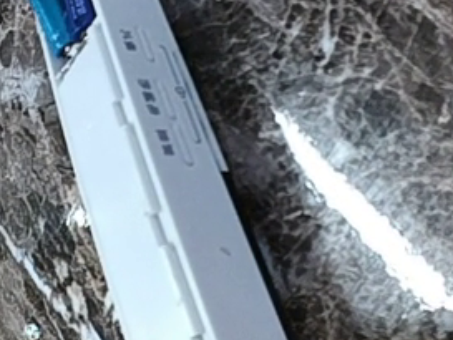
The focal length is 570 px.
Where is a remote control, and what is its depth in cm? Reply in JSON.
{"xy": [161, 213], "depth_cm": 10.9}
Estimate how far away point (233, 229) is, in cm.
11.4
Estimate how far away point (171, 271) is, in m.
0.103
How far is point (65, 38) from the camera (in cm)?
13.6
